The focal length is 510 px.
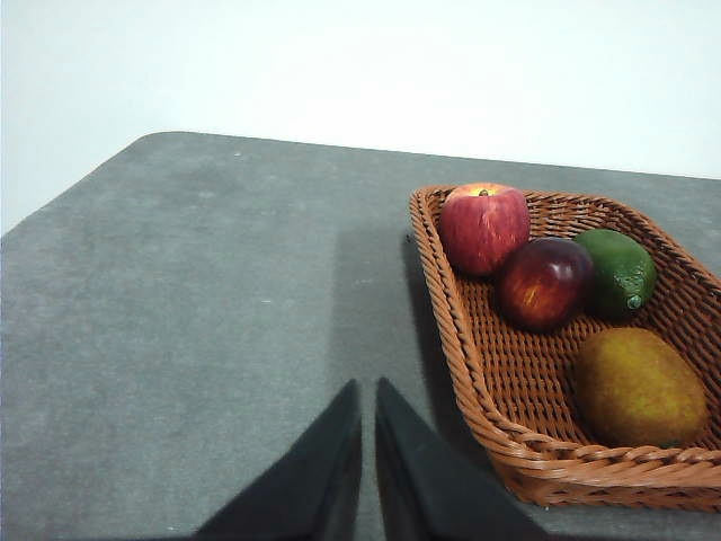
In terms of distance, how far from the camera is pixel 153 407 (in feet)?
0.91

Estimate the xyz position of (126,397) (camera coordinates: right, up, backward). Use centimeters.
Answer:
(-13.4, -7.0, -28.3)

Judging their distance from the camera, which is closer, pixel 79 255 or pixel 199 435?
pixel 199 435

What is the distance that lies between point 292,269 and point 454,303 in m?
0.18

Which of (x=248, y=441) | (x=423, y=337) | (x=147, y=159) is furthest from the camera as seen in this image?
(x=147, y=159)

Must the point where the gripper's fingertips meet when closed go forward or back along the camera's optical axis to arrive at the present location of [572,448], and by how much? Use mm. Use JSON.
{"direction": "forward", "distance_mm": 78}

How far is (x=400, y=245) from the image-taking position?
18.73 inches

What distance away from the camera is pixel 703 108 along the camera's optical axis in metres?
0.71

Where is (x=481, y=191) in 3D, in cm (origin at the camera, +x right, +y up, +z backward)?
(8.6, 6.1, -39.0)

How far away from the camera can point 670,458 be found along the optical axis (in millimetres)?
203

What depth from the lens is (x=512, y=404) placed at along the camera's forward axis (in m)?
0.29

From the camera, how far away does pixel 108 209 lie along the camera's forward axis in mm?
486

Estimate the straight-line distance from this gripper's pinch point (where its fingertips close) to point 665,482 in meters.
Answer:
0.15

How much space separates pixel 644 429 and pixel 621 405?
15 mm

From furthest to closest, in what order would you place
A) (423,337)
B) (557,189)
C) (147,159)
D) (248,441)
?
1. (557,189)
2. (147,159)
3. (423,337)
4. (248,441)

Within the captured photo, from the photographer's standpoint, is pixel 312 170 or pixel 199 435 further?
pixel 312 170

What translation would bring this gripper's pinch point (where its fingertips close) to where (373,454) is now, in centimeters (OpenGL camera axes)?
(0.1, -6.5, -14.0)

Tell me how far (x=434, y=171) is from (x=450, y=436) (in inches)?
17.85

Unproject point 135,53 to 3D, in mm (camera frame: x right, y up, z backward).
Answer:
(-298, 278, -656)

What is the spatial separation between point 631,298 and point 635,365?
0.333 feet

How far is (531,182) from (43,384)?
0.58 meters

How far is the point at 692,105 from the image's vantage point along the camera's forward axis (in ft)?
2.33

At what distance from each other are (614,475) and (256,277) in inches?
11.19

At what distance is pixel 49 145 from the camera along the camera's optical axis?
2.324ft

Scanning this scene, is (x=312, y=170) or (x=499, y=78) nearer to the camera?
(x=312, y=170)

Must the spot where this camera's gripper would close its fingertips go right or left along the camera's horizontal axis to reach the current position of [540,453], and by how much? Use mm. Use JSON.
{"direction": "right", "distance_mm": 66}

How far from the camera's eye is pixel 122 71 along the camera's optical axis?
2.188 feet
